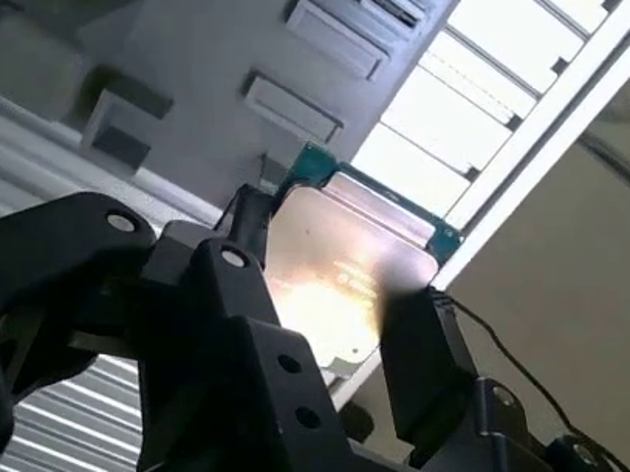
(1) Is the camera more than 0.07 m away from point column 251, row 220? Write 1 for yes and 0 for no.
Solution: 1
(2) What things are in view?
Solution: Black gripper fingers, a metal-topped chip, a grey tray, a thin cable
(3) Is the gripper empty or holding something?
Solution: The gripper is holding something between its fingers.
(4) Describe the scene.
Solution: A black robotic gripper holds a processor-like chip with a shiny metal top and a green edge. Behind it is a grey moulded surface with raised blocks, next to a brightly lit slotted area. Ridged pale material shows at the lower left, and a plain brownish surface is on the right.
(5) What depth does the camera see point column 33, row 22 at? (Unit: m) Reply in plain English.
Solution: I'd say 0.213 m.
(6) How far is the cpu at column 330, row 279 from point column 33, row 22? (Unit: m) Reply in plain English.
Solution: It comes to 0.145 m.
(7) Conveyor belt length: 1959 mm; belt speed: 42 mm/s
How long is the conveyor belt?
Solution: 1959 mm
